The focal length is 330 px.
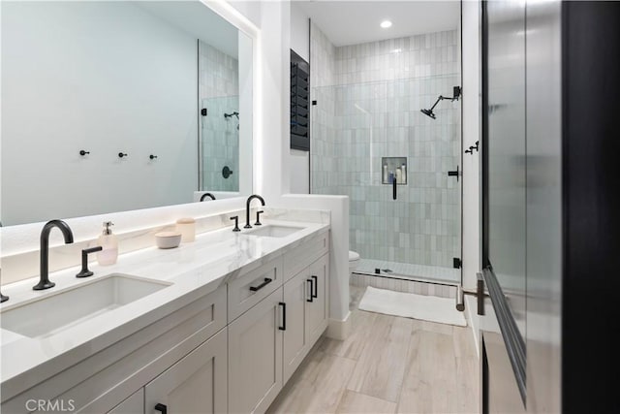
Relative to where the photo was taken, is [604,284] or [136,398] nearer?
[604,284]

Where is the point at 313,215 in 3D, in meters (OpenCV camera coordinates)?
(0.02, 0.06, 2.35)

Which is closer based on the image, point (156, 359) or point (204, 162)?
point (156, 359)

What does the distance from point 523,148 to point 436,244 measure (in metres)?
3.57

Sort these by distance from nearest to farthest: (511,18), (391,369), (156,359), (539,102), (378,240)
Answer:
1. (539,102)
2. (511,18)
3. (156,359)
4. (391,369)
5. (378,240)

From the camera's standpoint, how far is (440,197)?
3.63 m

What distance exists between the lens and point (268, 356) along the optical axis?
5.00ft

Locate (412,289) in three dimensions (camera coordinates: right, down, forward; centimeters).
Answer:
(101, 81, 327)

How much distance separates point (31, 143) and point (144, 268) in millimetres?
606

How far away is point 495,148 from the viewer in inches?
24.0

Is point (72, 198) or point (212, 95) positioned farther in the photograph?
point (212, 95)

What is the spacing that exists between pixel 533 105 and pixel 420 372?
6.76 ft

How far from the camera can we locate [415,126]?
12.1ft

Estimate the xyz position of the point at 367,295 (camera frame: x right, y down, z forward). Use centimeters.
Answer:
(56, 85, 322)

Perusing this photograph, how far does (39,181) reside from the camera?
48.8 inches

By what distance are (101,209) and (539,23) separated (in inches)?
63.5

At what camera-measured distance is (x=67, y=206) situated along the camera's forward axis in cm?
133

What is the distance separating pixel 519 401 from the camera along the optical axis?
1.30 feet

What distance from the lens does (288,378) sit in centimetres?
173

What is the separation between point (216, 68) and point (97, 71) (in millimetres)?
845

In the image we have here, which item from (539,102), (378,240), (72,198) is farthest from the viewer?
(378,240)

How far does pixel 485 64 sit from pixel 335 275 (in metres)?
1.85

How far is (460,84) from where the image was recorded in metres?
3.15
